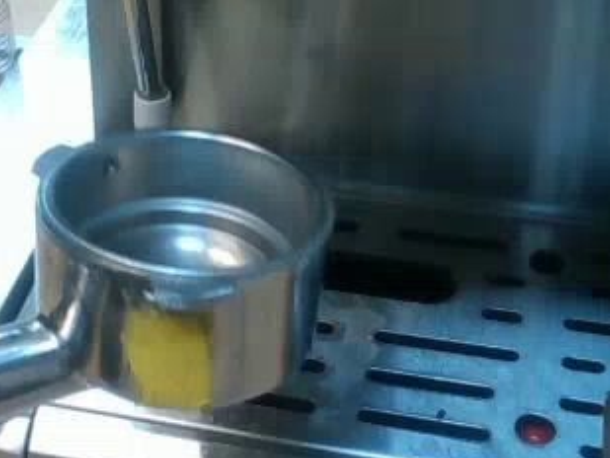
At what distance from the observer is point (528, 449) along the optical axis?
33.6 centimetres

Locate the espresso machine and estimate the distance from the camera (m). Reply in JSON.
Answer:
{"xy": [478, 79], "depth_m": 0.383}

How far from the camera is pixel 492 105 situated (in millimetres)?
388

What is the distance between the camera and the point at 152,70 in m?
0.394

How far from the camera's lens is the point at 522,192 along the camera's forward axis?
408 millimetres

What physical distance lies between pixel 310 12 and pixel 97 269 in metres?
0.180

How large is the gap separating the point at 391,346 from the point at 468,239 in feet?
0.178

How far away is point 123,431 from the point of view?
1.120 ft

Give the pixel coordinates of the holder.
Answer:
[182, 261]

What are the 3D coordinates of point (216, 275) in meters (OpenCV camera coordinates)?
(-0.016, 0.009, 0.221)

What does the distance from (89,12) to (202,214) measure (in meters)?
0.156

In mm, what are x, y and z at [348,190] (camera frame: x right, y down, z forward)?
(15, -13, 417)

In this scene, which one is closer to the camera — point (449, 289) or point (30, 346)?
point (30, 346)

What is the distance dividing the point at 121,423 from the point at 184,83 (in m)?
0.122

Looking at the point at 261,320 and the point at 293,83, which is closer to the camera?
the point at 261,320

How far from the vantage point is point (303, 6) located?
0.377 meters

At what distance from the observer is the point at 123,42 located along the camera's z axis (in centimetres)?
40.2

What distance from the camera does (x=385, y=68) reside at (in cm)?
38.6

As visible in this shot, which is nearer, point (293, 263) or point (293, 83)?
point (293, 263)
